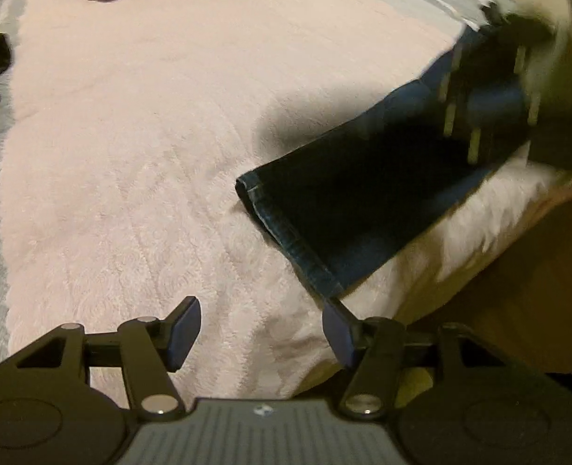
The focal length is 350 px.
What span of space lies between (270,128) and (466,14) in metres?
0.855

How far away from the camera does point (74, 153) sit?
1.083ft

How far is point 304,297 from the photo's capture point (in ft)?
0.921

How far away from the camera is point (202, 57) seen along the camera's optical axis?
17.99 inches

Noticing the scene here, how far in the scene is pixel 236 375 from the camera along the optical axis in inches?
9.68

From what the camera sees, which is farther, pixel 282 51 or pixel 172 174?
pixel 282 51

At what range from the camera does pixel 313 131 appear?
387mm

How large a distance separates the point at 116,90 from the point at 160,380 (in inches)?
17.39

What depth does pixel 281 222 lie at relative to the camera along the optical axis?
0.985ft

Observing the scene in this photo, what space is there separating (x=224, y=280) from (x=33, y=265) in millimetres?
178

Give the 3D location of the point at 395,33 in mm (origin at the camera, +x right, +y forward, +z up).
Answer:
(226, 595, 399)

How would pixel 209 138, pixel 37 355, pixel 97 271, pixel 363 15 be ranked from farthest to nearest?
pixel 363 15 → pixel 209 138 → pixel 97 271 → pixel 37 355

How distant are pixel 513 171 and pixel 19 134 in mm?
652

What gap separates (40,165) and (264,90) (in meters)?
0.290

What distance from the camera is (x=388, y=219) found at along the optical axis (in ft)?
1.051

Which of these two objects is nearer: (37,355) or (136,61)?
(37,355)

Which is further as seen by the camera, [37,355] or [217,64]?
[217,64]

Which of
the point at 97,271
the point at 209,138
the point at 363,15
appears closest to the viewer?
the point at 97,271

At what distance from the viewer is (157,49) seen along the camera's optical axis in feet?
1.521

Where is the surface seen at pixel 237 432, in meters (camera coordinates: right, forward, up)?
(-0.008, 0.056, -0.036)

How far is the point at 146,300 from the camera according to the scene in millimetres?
255

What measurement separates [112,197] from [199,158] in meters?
0.097

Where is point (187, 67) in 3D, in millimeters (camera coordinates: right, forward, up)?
(-136, 438, 233)
